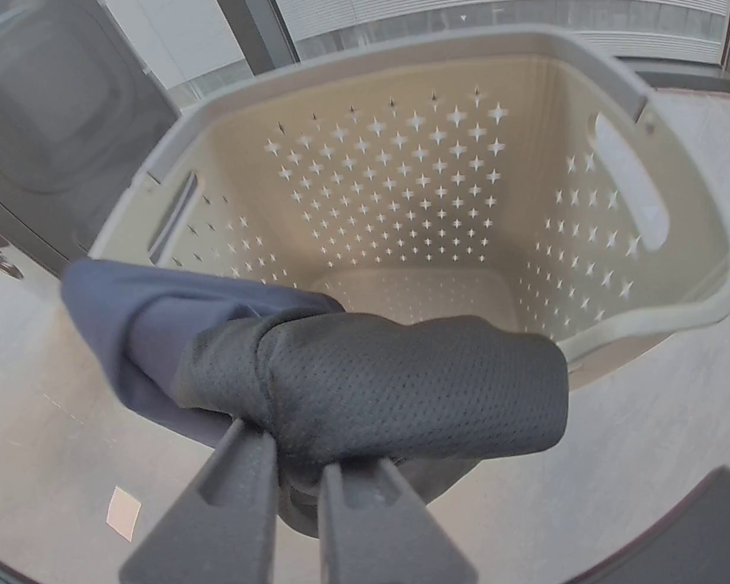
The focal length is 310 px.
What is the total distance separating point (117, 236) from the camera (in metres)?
0.188

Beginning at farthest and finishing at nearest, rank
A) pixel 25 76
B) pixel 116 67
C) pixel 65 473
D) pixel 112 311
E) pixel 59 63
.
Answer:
pixel 65 473
pixel 116 67
pixel 59 63
pixel 25 76
pixel 112 311

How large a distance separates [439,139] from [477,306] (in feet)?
0.886

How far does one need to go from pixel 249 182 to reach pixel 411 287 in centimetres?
30.3

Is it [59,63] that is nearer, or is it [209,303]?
[209,303]

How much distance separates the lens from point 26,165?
0.213 metres

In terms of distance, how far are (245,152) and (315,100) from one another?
0.339 ft

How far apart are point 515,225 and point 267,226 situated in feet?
1.037

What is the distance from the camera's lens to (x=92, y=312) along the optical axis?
5.16 inches

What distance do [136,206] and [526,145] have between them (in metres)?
0.368

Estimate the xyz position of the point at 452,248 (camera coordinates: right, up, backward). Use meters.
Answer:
(0.127, 0.060, -0.445)

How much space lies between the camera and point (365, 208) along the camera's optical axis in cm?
39.5

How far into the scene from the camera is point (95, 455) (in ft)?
1.439

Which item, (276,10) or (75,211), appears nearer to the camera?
(75,211)

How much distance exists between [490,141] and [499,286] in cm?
24.9

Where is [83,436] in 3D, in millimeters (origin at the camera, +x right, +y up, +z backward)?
(-552, -343, -459)

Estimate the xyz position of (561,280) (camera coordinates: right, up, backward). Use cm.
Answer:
(19.8, 0.5, -29.7)

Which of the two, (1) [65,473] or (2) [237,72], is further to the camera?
(2) [237,72]

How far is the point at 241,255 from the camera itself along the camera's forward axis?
35.1cm

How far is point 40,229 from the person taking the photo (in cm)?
25.1

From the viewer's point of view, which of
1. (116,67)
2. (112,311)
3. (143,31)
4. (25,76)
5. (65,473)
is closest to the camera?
(112,311)

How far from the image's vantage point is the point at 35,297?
2.301 feet

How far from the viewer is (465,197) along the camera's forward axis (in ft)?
1.160
